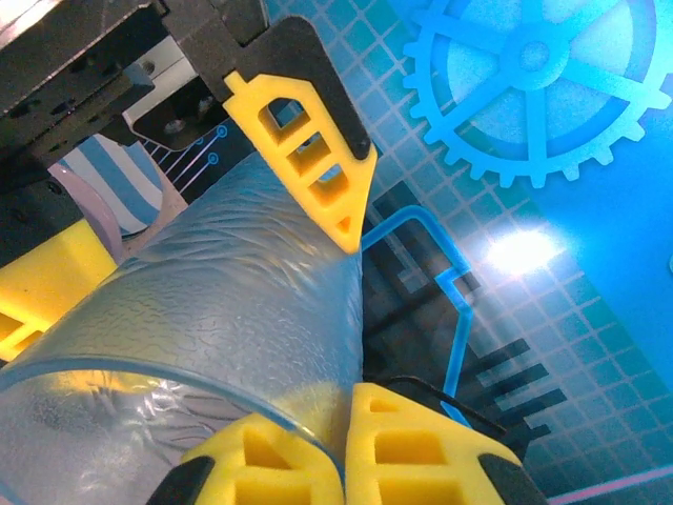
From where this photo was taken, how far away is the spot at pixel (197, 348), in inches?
Estimated at 2.7 in.
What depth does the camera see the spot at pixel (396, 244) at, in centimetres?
About 56.4 cm.
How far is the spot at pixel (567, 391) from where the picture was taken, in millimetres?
Its depth is about 545 mm.
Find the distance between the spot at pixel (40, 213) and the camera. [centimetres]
Approximately 13.4 cm.
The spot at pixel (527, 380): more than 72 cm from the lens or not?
Nope
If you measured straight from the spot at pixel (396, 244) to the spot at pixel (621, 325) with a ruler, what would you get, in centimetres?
I get 29.3 cm.
